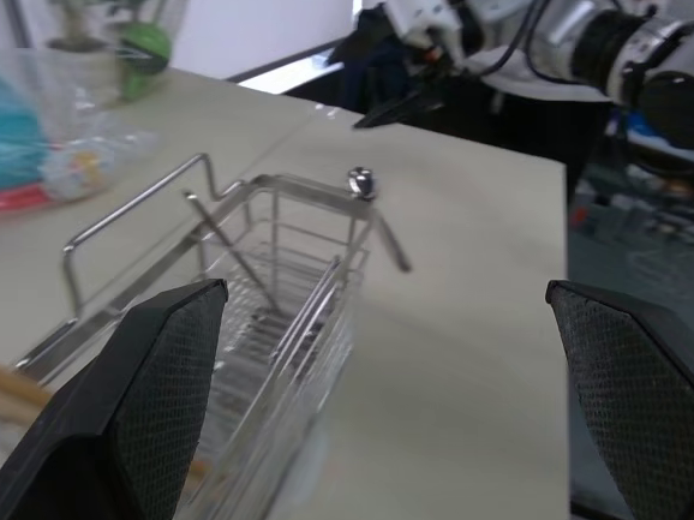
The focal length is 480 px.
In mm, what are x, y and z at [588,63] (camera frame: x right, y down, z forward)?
(199, -162, 389)

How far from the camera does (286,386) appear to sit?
0.24 m

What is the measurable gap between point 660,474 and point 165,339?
0.243 ft

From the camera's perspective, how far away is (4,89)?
0.51 metres

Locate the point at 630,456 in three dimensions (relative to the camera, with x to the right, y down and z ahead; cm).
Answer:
(4.5, 3.1, 7.4)

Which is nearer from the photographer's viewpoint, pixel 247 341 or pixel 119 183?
pixel 247 341

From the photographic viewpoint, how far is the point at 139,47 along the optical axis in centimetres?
67.1

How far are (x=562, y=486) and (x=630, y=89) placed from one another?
29.8 centimetres

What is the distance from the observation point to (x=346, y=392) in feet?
1.14

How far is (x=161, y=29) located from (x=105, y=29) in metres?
0.08

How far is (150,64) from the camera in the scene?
691 millimetres

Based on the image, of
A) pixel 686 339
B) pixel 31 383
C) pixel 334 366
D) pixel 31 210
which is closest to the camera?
pixel 686 339

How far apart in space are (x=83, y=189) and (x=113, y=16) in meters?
0.33

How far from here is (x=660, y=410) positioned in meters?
0.07

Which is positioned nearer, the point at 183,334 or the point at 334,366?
the point at 183,334

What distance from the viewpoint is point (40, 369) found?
0.20 metres

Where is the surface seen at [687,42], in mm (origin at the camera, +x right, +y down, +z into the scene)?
(238, -153, 331)

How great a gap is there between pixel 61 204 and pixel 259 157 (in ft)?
0.78

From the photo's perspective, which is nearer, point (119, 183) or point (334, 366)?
point (334, 366)

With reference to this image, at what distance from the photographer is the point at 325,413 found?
332 mm

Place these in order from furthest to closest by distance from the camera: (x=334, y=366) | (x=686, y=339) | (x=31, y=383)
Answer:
(x=334, y=366) > (x=31, y=383) > (x=686, y=339)

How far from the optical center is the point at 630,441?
0.243 feet

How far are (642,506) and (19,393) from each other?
18.6cm
